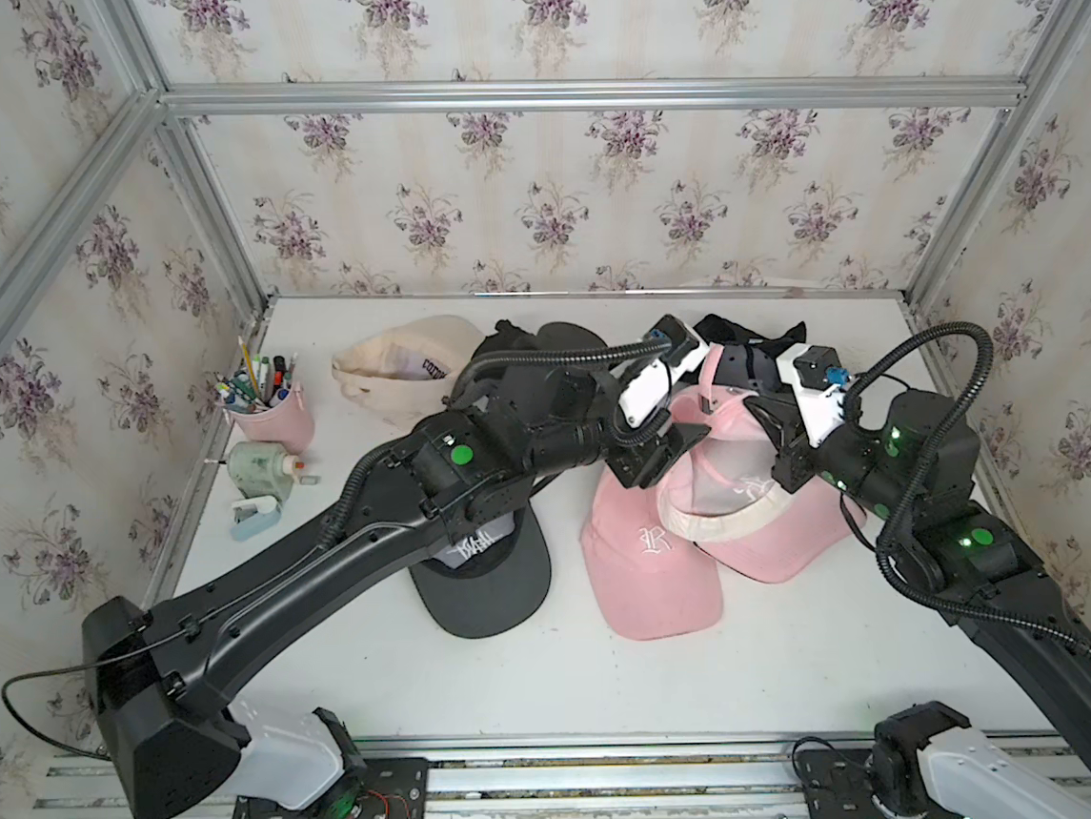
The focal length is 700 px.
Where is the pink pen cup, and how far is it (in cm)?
(261, 397), 99.0 cm
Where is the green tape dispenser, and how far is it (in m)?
(261, 470), 0.925 m
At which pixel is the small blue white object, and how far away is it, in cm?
(249, 517), 94.5 cm
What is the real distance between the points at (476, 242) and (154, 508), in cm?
63.0
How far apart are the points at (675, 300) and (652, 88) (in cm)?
40.1
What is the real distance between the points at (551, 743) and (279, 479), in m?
0.487
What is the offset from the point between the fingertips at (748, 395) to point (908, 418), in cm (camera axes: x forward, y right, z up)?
-18.3, 8.1, -1.0
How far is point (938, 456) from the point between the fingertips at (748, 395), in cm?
22.8
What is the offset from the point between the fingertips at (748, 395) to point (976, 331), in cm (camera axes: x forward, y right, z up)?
-22.7, 11.0, 5.7
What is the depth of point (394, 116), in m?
1.035
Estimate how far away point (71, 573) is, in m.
0.819
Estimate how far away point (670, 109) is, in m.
1.033
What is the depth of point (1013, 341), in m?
1.048
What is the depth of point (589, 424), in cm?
55.8
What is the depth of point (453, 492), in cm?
46.4
